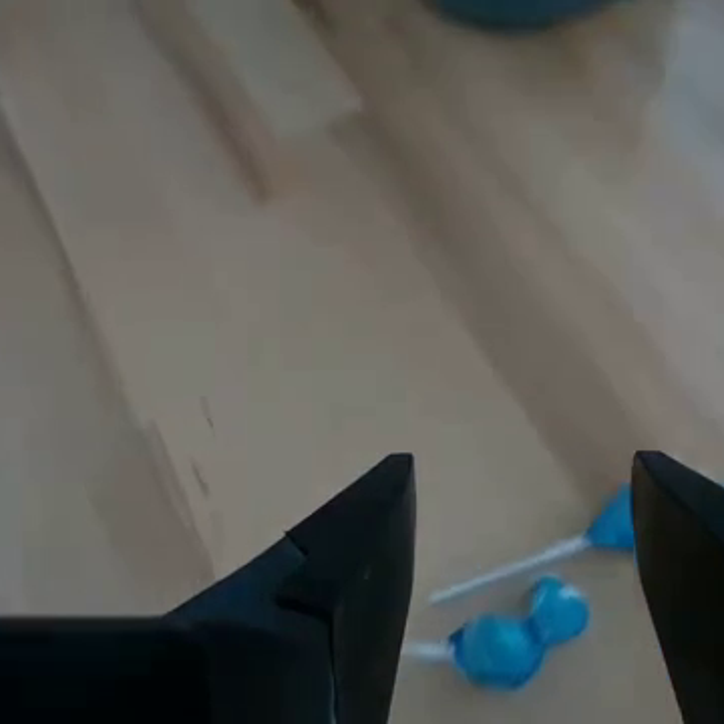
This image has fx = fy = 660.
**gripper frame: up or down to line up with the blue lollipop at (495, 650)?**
down

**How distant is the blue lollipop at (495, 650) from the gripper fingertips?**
84 mm

